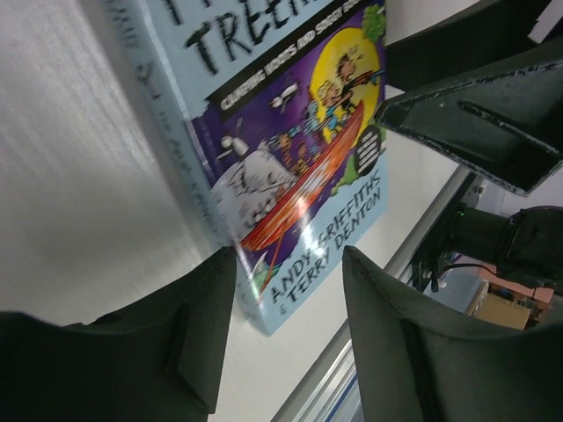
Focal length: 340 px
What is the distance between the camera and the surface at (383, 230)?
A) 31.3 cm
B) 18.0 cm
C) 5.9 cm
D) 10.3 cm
A)
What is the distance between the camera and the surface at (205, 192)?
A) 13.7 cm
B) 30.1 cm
A)
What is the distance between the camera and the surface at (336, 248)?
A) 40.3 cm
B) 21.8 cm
B)
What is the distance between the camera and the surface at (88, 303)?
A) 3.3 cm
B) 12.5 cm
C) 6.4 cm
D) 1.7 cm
B)
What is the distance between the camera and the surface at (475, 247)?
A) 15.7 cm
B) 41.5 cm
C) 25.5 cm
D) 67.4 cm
B)
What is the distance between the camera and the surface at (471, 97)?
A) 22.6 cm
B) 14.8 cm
B)
